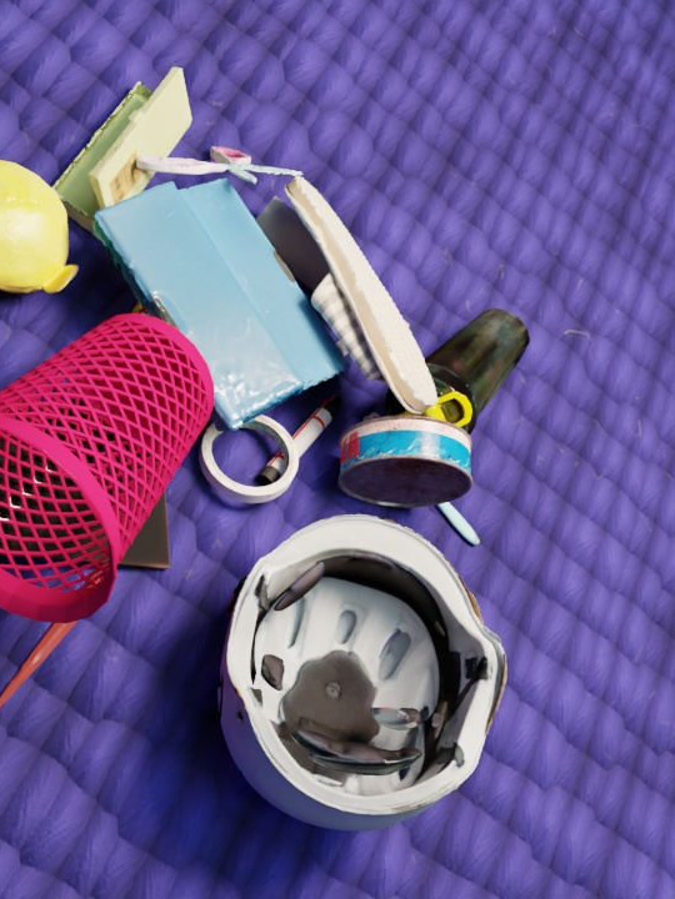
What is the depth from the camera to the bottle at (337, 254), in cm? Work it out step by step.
Edge pixels: (292, 178), (410, 344)
True size across the line of sight ≈ 21.5 cm
Apparent size = √((410 − 292)² + (344 − 178)²) = 204 px
Focal length ≈ 1150 px
Depth = focal length × true size / apparent size = 1150 × 21.5 / 204 = 121.2 cm
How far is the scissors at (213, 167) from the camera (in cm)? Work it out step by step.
Edge pixels: (137, 157), (302, 173)
True size across the line of sight ≈ 16.6 cm
Apparent size = √((302 − 137)² + (173 − 157)²) = 166 px
Depth = focal length × true size / apparent size = 1150 × 16.6 / 166 = 115.0 cm
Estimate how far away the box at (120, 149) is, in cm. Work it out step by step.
Edge pixels: (183, 71), (69, 216)
True size across the line of sight ≈ 18.5 cm
Apparent size = √((183 − 69)² + (216 − 71)²) = 184 px
Depth = focal length × true size / apparent size = 1150 × 18.5 / 184 = 115.6 cm
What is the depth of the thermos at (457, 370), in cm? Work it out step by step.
Edge pixels: (394, 414), (504, 310)
True size across the line of sight ≈ 16.1 cm
Apparent size = √((504 − 394)² + (414 − 310)²) = 151 px
Depth = focal length × true size / apparent size = 1150 × 16.1 / 151 = 122.6 cm
